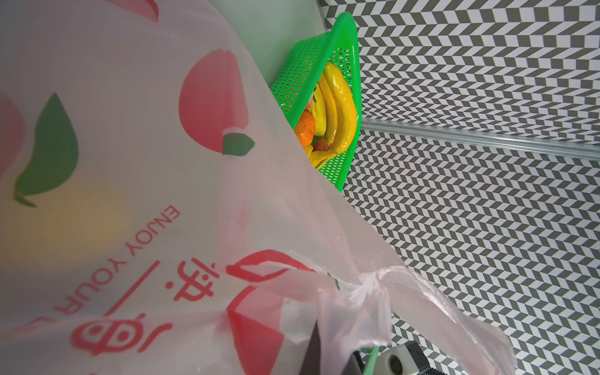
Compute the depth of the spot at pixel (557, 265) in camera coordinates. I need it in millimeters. 647 millimeters or so.
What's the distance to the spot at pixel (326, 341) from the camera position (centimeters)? Close to 7 centimeters.
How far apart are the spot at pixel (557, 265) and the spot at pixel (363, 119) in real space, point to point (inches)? About 31 inches, straight-line.
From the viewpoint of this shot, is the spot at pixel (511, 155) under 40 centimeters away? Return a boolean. false
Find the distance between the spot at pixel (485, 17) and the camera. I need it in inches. Around 16 inches.
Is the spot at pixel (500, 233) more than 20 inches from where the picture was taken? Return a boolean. true
